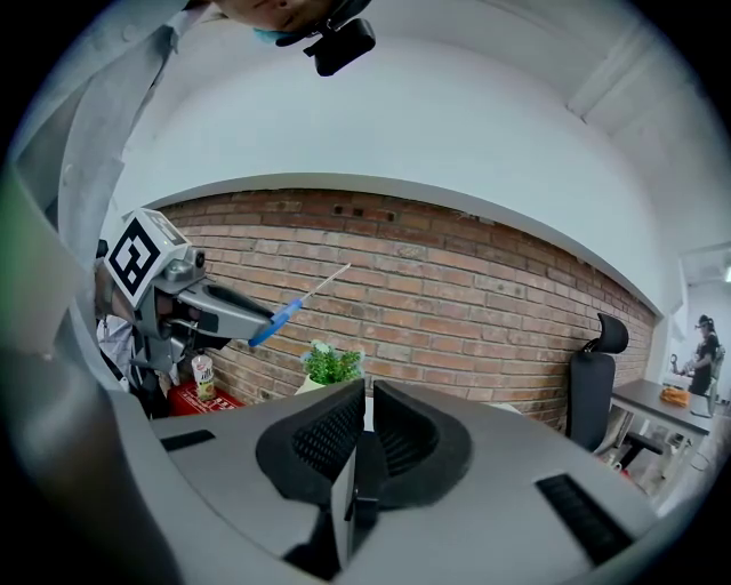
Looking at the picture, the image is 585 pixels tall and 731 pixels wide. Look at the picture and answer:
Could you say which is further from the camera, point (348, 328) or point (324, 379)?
point (348, 328)

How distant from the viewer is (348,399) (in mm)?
91

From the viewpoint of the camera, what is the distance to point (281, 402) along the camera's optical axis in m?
0.070

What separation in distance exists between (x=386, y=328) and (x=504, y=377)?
1.743 ft

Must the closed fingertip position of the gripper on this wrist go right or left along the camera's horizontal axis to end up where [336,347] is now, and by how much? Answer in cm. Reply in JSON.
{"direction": "left", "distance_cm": 11.2}

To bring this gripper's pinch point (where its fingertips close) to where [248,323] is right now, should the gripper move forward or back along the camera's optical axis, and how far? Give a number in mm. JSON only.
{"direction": "forward", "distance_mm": 50}

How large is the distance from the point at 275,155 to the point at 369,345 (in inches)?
31.05

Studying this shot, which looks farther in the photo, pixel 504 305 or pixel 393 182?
pixel 504 305

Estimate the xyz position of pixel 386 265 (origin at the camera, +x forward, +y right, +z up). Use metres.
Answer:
(0.593, 0.059, 0.100)

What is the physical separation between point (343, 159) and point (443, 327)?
666 mm

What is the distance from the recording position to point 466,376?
0.559m

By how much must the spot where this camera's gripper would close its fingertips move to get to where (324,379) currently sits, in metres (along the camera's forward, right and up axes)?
(0.332, -0.117, -0.184)

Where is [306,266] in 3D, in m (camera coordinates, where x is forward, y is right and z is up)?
(0.609, -0.233, 0.102)

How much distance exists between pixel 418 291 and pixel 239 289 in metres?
0.719

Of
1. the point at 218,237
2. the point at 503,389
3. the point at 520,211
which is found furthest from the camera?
the point at 218,237

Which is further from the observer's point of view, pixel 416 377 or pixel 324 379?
pixel 416 377

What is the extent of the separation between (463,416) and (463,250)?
2.117ft

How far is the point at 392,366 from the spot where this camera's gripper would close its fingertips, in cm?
51.8

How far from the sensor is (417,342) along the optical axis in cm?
57.5

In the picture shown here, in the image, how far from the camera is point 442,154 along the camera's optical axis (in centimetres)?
45.9

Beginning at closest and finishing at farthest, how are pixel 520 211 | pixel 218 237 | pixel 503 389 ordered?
pixel 520 211
pixel 503 389
pixel 218 237

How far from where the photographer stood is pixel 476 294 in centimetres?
57.1

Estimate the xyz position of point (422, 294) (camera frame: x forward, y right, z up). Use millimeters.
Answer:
(582, 181, 0)

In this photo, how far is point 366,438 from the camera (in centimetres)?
26.2

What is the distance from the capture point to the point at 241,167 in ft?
1.660

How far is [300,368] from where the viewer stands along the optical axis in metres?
0.591

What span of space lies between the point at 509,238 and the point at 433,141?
47.8 centimetres
